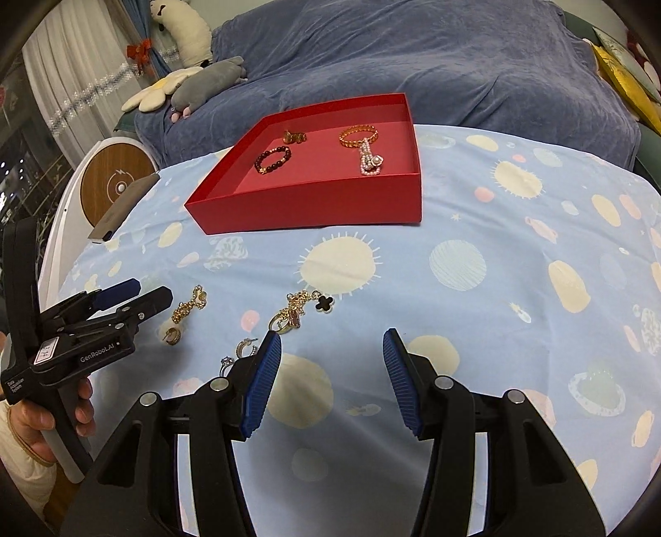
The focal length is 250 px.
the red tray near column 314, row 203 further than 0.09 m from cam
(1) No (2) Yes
2
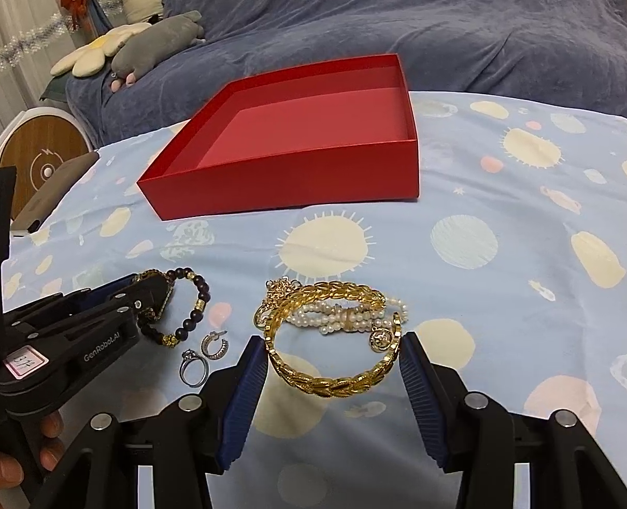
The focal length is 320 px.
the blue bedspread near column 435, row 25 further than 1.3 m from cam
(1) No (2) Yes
1
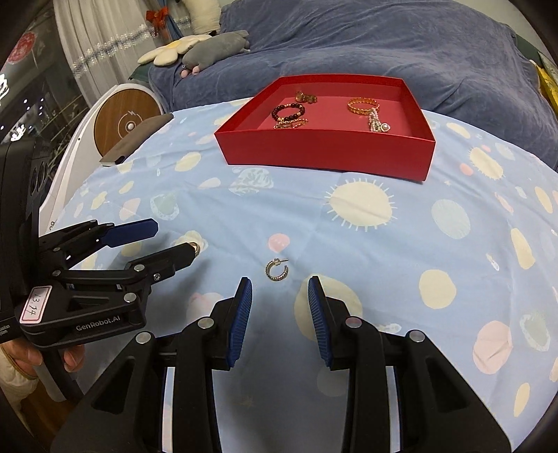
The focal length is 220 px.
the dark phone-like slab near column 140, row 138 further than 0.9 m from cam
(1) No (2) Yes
1
